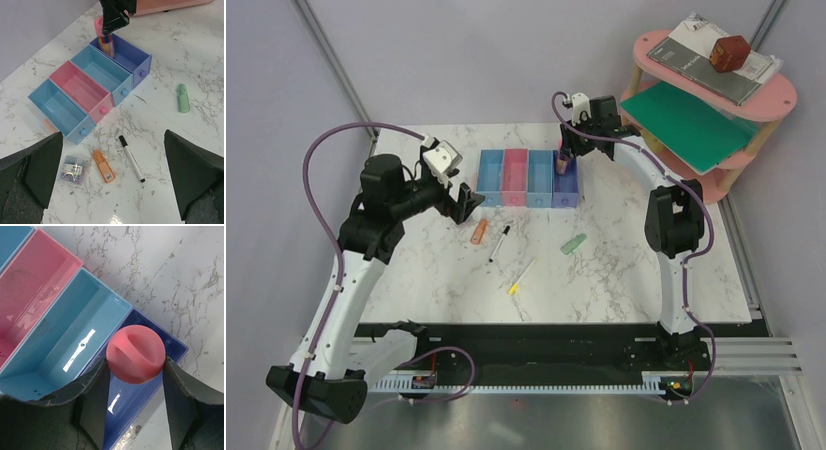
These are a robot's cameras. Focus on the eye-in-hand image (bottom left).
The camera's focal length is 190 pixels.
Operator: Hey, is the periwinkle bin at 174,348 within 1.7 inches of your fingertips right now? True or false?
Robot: False
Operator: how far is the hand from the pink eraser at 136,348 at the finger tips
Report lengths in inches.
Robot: It's 1.0 inches.
